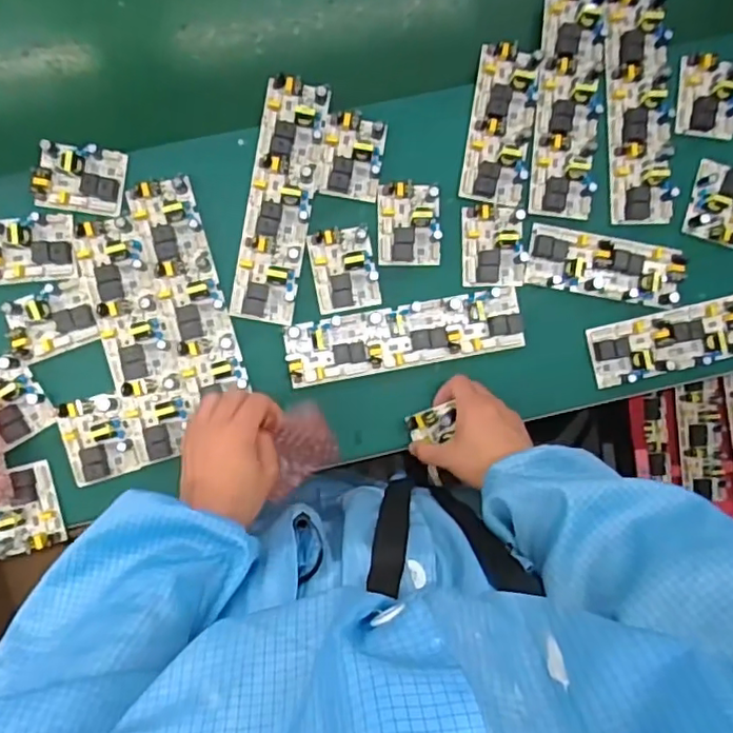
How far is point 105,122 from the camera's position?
0.660 m

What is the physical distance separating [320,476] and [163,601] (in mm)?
293

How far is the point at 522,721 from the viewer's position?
278 mm

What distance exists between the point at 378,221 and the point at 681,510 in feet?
1.252

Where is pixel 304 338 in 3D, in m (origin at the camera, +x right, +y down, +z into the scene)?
(-0.062, -0.028, 0.631)

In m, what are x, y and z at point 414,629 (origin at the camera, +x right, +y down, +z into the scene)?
(0.022, 0.122, 0.292)

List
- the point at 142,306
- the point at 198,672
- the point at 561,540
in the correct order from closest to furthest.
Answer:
the point at 198,672
the point at 561,540
the point at 142,306

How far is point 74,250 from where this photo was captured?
61.1cm

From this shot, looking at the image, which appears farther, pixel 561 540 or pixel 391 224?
pixel 391 224

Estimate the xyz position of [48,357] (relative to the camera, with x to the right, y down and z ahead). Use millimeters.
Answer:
(-309, -9, 611)

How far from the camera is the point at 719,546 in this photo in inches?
15.33

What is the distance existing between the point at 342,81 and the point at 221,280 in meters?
0.251

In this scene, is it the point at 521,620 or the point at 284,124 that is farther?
the point at 284,124

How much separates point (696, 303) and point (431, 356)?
29.3 cm

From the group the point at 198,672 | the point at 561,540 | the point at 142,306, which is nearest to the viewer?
the point at 198,672

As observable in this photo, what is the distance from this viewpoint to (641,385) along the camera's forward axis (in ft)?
2.135

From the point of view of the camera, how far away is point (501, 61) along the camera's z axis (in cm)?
64.9

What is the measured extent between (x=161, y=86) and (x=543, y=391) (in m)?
0.511

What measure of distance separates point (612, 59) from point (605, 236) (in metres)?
0.186

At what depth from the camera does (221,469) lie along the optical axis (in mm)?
500

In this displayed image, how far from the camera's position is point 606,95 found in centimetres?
65.6

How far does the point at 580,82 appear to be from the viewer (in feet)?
2.138
